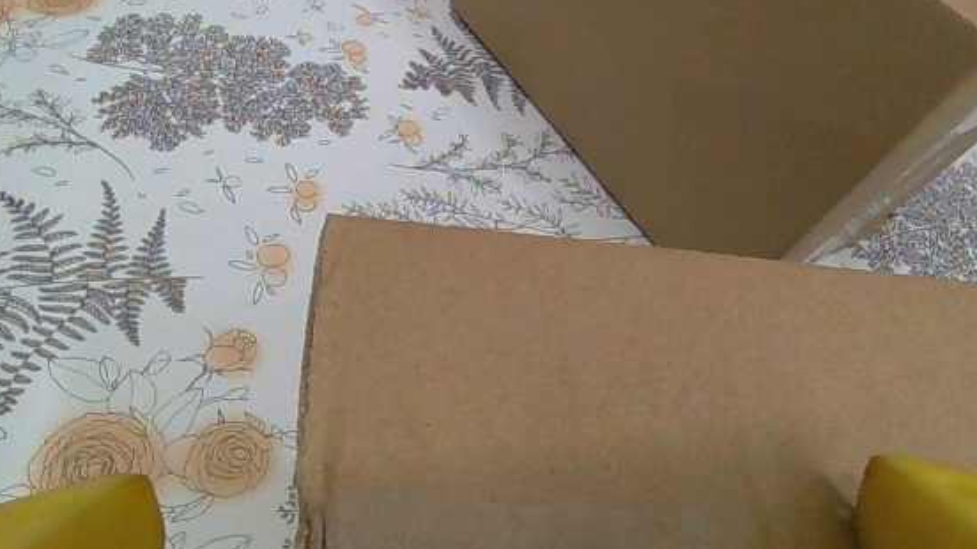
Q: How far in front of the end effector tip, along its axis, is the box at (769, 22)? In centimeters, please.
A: 17.3
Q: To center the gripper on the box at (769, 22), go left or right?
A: right
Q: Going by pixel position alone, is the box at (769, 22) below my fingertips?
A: no
